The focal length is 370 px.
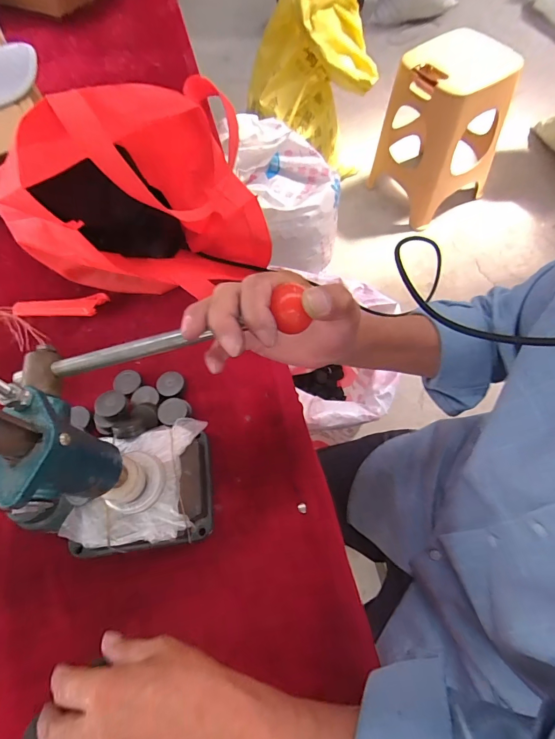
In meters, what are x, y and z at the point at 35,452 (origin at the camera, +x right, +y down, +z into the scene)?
(-0.140, 0.048, 0.216)

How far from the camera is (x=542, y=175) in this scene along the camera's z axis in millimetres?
1489

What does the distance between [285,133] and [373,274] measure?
0.572 m

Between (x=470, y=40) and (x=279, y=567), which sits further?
(x=470, y=40)

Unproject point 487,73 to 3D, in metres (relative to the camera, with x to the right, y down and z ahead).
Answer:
(0.623, -0.879, 1.099)

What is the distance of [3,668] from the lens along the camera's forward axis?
349 millimetres

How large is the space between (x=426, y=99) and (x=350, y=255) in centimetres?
53.0

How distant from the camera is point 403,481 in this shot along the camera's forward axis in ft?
1.759

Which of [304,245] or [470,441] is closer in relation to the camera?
[470,441]

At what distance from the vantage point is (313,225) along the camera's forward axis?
3.413 feet

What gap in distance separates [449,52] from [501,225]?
23.88 inches

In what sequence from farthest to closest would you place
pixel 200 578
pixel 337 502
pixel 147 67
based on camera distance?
pixel 147 67
pixel 337 502
pixel 200 578

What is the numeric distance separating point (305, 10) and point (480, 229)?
0.936m

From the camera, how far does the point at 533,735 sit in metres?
0.254

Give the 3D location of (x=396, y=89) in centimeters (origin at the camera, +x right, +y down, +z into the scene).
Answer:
(39.0, -91.7, 121.3)

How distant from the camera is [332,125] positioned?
4.557ft

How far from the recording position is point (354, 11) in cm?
122.7

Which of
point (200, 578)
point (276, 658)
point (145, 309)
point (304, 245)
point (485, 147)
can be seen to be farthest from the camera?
point (485, 147)

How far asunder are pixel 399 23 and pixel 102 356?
276.7cm

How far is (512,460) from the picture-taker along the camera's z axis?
0.311 metres

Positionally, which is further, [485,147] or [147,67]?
[485,147]

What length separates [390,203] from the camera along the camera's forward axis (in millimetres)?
1566

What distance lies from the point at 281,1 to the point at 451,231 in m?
0.941
